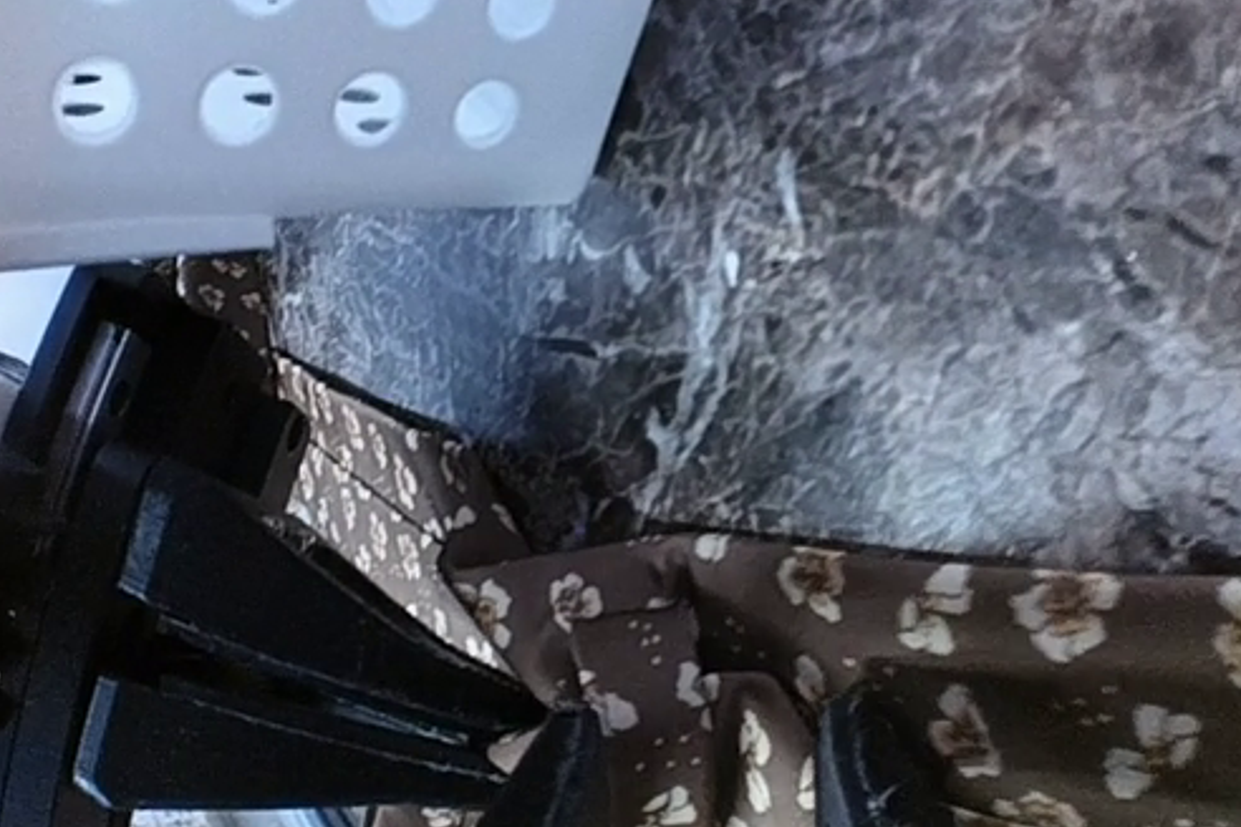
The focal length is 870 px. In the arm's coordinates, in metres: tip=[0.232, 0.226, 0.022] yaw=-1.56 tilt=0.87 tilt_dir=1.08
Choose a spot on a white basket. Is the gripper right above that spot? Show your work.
White basket: pixel (223, 39)
Where the gripper would land: (727, 729)
Offset right in the image ≈ -0.023 m
Offset up in the image ≈ 0.080 m
Image right, in the arm's axes = (cos(yaw), sin(yaw)) = (cos(-1.56), sin(-1.56)) = (0.011, -1.000)
Image up, in the arm's axes = (-sin(yaw), cos(yaw)) = (1.000, 0.011)
Move = offset right * image right + offset up * image up = -0.023 * (0.011, -1.000) + 0.080 * (1.000, 0.011) = (0.080, 0.024) m
New position = tip + move = (0.232, 0.226) + (0.080, 0.024) = (0.312, 0.250) m
Length of the move = sqrt(0.080^2 + 0.024^2) = 0.084 m
Lined up (within 0.02 m)? 0.084 >= 0.02, so no
